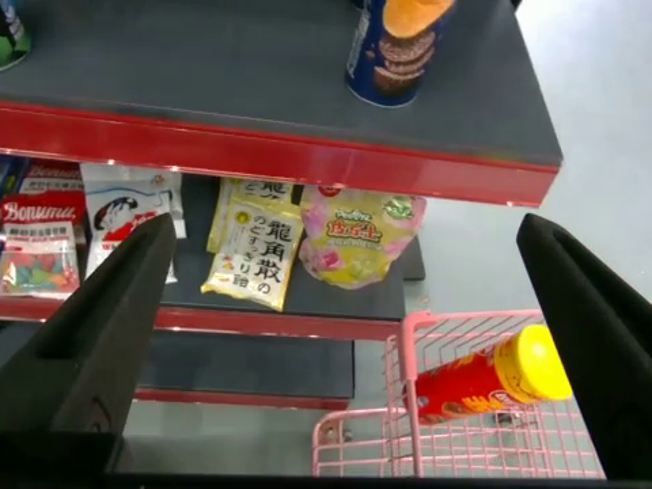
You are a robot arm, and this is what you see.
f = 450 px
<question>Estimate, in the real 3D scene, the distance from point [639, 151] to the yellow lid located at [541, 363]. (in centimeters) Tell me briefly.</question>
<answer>About 191.0 cm.</answer>
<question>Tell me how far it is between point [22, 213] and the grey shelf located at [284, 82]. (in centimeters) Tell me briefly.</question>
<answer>Around 53.9 cm, point to point.</answer>
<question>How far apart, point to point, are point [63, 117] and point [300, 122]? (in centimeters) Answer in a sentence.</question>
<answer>It's about 17.9 cm.</answer>
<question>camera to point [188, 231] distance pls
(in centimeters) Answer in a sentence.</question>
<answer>Point [188, 231] sits about 74.9 cm away.</answer>
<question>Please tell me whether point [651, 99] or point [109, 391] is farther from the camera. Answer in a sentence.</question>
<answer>That's point [651, 99].</answer>
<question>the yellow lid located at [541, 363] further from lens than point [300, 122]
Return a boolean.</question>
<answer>True</answer>
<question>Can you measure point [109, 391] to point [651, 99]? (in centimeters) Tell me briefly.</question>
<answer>Estimated: 257.8 cm.</answer>
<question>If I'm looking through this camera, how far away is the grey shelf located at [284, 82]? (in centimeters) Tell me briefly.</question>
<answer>37.5 cm.</answer>
